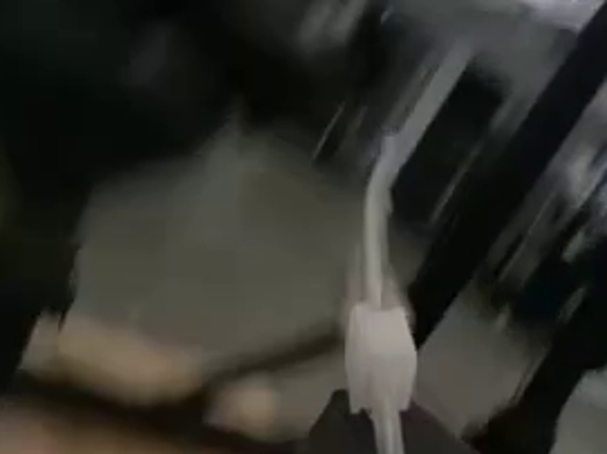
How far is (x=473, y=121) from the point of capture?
15.521 ft

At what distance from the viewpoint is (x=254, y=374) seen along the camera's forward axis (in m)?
0.71

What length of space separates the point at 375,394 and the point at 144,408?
0.66 metres

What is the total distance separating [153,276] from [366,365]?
308.4 cm

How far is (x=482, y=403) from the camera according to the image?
12.737 feet

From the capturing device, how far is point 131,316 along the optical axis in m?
2.66

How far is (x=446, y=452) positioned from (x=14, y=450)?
0.59 meters

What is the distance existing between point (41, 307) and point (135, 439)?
0.18 m

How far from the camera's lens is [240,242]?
164.77 inches

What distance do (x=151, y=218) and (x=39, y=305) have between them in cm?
318.5

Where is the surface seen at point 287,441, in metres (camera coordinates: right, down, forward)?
(-0.018, 0.244, 0.805)

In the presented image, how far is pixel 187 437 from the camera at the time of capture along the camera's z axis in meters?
0.72

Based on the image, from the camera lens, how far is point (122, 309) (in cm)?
268.7

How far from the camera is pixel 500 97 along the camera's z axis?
469.6cm

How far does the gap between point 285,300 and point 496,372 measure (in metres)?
1.67

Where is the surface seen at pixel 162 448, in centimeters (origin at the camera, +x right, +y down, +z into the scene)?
(-13.9, 21.9, 70.0)

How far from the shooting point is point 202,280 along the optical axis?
3.35 meters

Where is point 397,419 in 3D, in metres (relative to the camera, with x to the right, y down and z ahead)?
(0.012, 0.025, 0.091)
